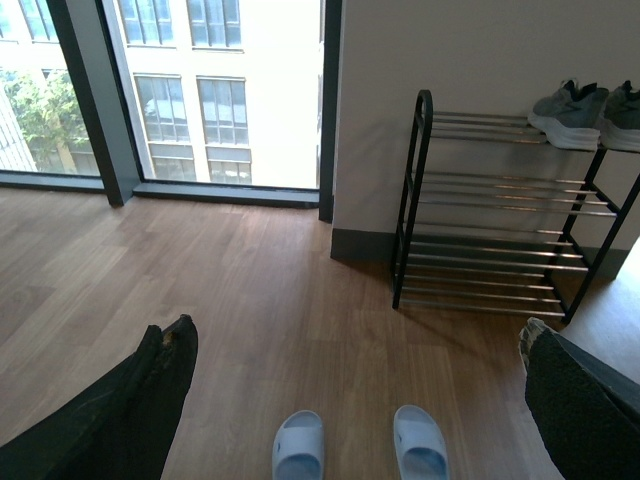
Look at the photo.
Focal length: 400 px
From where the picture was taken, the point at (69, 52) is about 1264 millimetres away.
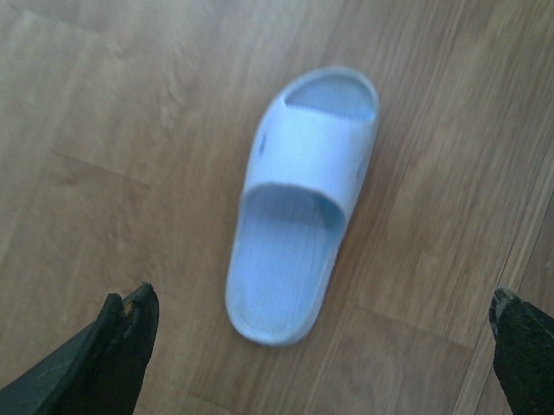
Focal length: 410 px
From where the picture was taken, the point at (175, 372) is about 369 millimetres away.
